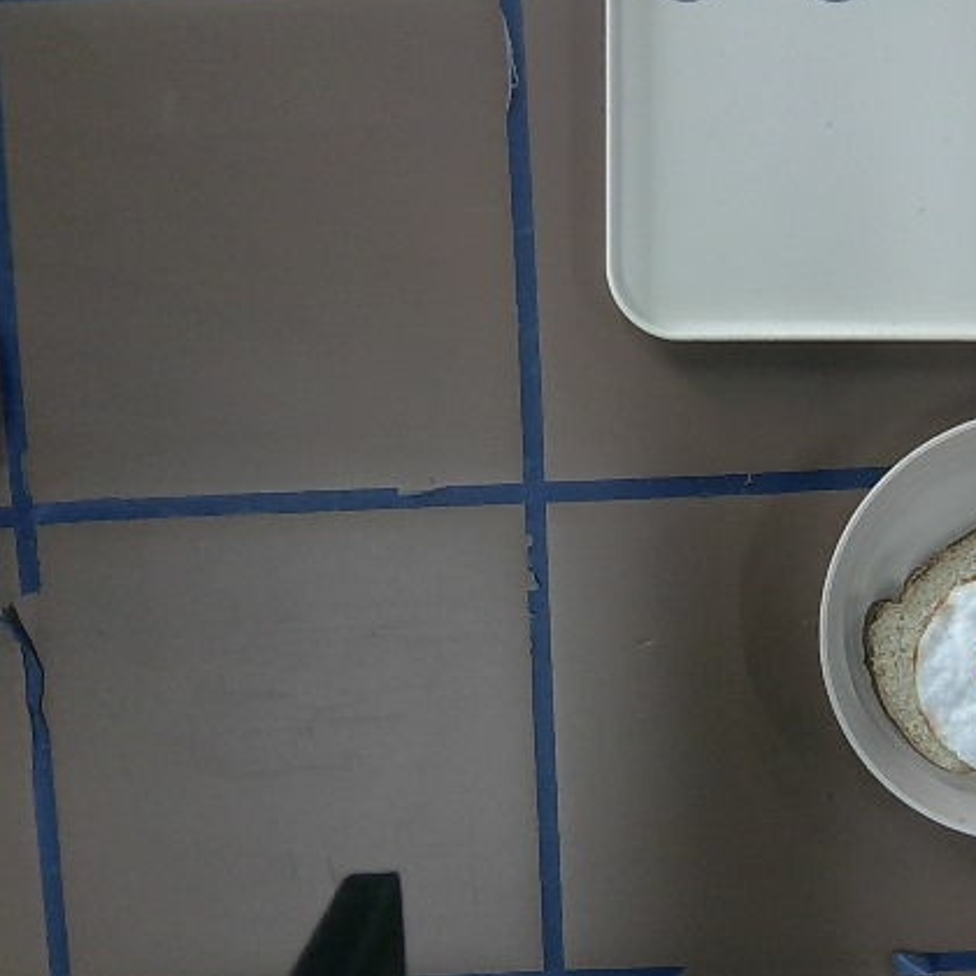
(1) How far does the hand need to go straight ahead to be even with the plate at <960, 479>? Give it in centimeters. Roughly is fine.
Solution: Roughly 34 cm.
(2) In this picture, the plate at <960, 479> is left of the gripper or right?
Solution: Right.
